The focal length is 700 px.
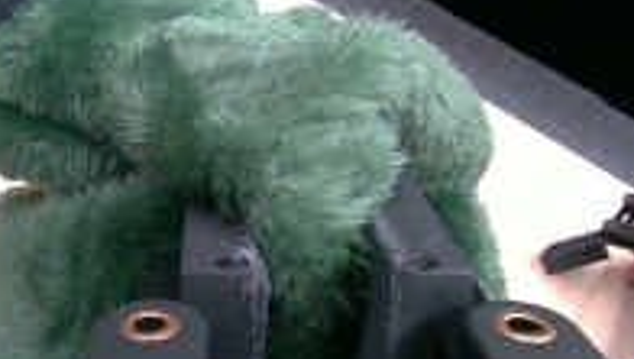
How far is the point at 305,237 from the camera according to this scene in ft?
0.290

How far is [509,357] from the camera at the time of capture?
70 mm

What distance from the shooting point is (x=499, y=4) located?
161.8 cm

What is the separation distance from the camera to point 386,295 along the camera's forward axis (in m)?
0.082

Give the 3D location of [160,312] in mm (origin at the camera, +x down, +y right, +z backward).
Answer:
(14, -17, -73)

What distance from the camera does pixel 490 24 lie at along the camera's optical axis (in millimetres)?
1660

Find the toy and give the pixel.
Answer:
(244, 124)

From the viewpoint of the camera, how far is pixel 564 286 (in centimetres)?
49.2

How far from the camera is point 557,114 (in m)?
1.604

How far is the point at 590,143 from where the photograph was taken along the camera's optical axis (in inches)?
61.48

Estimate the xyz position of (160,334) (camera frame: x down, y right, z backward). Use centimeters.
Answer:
(1.6, -1.6, -7.0)

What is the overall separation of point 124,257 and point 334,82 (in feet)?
0.144

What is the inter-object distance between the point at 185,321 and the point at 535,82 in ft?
5.532
